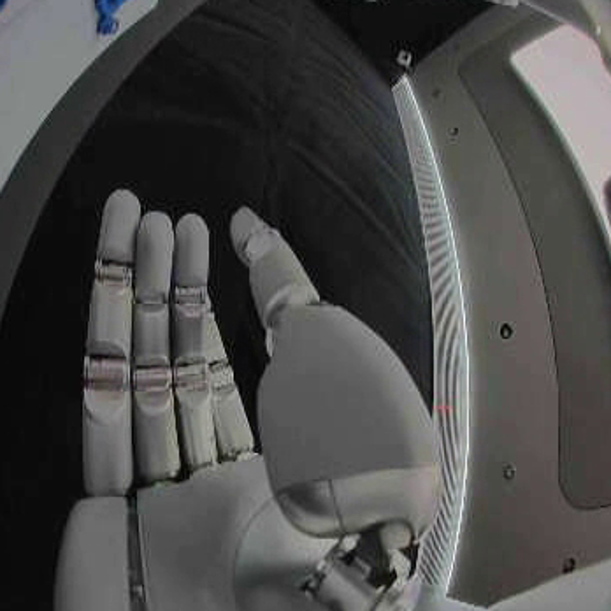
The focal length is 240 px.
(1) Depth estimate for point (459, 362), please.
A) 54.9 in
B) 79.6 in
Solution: A) 54.9 in
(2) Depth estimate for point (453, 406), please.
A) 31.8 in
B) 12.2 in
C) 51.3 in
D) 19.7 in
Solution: C) 51.3 in
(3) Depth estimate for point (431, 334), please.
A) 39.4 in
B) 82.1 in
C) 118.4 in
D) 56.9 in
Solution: D) 56.9 in
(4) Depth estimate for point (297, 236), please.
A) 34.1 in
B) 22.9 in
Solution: A) 34.1 in
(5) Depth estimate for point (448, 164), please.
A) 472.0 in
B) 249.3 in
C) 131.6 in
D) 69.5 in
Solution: D) 69.5 in
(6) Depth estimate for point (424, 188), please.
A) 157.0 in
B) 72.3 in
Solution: B) 72.3 in
